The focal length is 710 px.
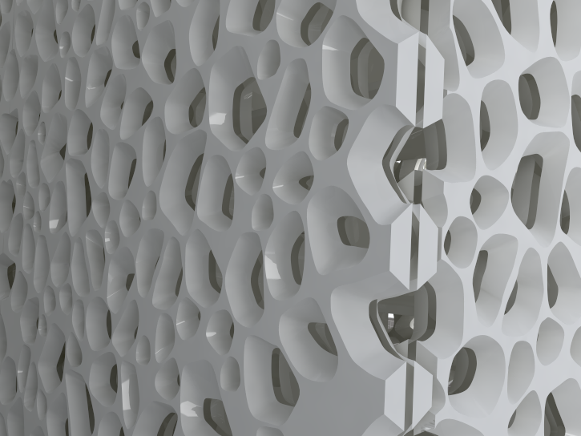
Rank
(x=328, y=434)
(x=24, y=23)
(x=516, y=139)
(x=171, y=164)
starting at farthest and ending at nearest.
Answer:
(x=24, y=23), (x=171, y=164), (x=516, y=139), (x=328, y=434)

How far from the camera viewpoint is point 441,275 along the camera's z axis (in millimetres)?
1284

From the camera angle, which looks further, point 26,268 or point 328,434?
point 26,268

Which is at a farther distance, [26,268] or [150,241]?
[26,268]

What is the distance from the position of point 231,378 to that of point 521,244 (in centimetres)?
68

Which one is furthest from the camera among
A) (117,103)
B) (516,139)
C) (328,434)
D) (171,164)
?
(117,103)

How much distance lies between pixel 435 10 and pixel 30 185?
175 centimetres

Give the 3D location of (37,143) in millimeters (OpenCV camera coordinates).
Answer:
(-882, -257, 2520)

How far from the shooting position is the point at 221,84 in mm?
1654

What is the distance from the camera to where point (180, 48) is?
177 cm

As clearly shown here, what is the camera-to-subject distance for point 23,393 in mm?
2483

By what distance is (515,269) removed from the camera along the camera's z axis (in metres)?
1.39

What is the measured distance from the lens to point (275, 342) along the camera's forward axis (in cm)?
139

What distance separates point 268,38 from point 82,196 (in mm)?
1056

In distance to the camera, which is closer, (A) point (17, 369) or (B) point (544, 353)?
(B) point (544, 353)

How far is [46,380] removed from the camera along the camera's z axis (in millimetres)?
2361

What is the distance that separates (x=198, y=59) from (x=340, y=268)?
716 millimetres

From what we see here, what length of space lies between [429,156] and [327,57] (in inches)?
10.9

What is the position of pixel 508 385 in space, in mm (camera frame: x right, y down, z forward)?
(448, 343, 1432)

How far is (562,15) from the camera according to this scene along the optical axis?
1585 millimetres

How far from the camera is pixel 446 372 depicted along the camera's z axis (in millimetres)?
1252

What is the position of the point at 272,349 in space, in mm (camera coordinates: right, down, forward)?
(-38, 274, 1476)

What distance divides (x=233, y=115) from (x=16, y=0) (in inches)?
59.7
